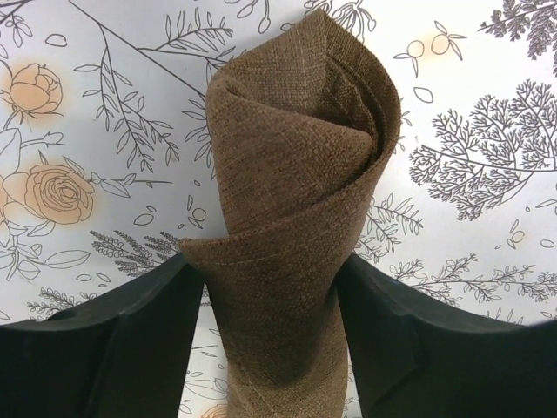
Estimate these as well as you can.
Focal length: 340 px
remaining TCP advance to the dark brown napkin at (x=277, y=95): 1.3 cm
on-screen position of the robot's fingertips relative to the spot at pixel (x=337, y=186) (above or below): below
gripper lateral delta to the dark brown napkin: 0.3 cm right
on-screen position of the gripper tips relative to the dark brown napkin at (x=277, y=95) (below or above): below
